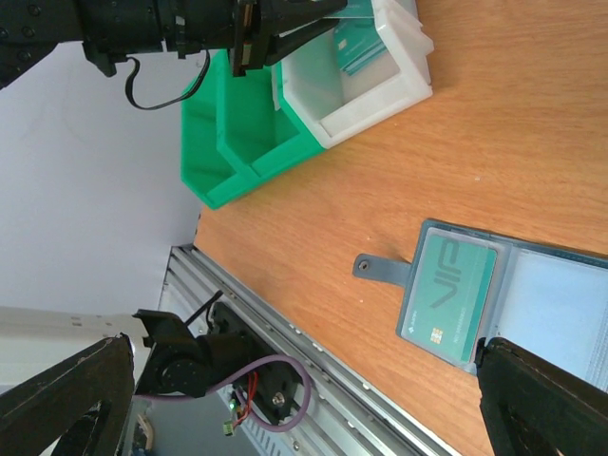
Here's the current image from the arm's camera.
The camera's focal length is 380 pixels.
Q: If the image were rotated 180 degrees, which side would the teal card seen at <450, 287> be on, right or left?
A: left
Q: Which way should the teal card seen at <450, 287> be pushed to move it toward the middle of the photo, left or right?
A: left
